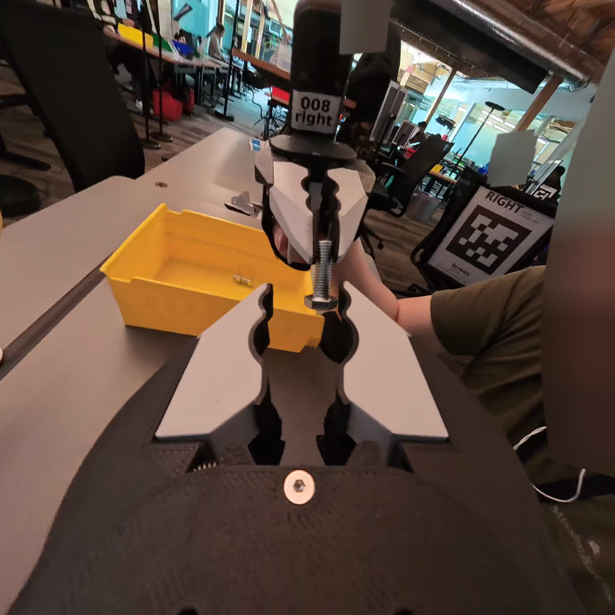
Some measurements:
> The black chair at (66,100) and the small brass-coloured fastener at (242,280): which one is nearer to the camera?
It looks like the small brass-coloured fastener is nearer.
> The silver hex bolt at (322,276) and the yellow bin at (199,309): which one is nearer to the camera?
It looks like the silver hex bolt is nearer.
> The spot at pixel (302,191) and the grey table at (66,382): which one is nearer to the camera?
It looks like the spot at pixel (302,191) is nearer.
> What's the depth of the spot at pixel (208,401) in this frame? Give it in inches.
Around 2.8 inches.
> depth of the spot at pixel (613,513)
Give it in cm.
Roughly 23.0 centimetres.
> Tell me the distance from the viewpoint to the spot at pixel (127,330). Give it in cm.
36.4 centimetres or so.
